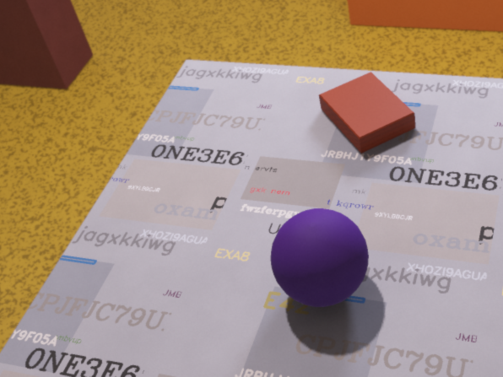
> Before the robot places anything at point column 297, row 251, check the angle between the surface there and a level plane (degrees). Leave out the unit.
36
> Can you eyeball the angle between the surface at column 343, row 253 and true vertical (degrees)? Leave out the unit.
40
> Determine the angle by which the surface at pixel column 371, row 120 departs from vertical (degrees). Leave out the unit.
90
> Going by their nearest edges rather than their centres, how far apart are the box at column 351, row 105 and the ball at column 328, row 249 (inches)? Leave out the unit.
3.5
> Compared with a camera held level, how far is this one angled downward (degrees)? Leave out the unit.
44
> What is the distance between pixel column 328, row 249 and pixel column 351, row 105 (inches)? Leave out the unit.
6.7
